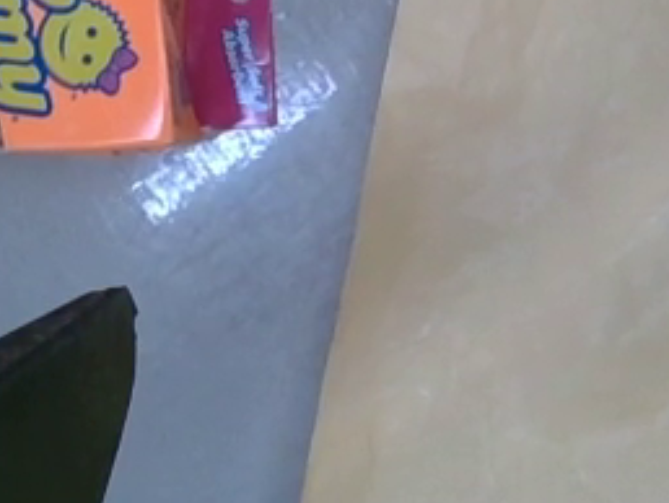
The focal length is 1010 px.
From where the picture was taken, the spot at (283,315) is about 0.308 m away.
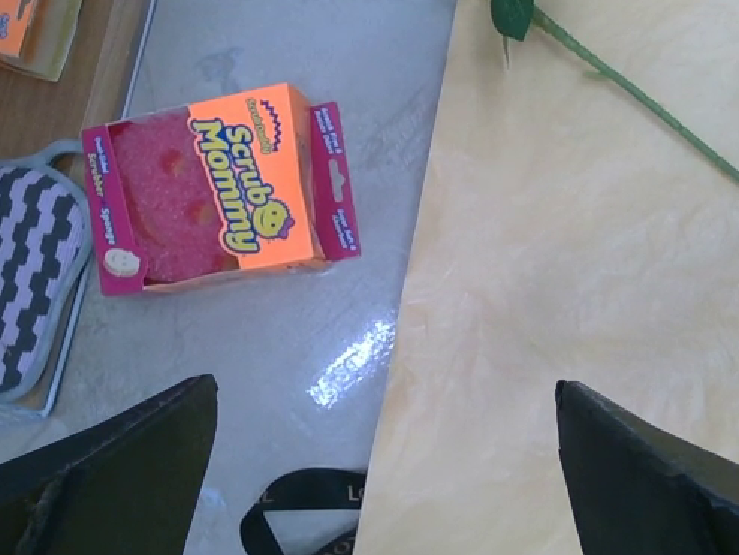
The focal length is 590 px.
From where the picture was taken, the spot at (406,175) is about 0.364 m away.
